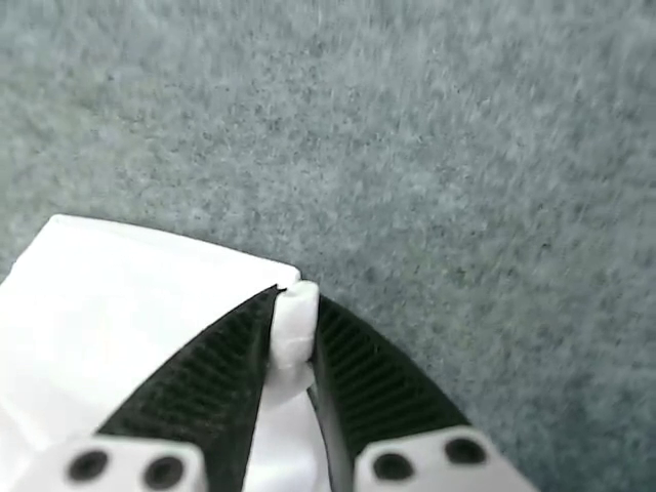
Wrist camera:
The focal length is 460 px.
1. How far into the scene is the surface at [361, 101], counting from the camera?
The camera is 13.3 centimetres from the surface at [361, 101].
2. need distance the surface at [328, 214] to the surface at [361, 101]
~3.3 centimetres
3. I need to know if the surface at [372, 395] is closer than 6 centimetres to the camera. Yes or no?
no
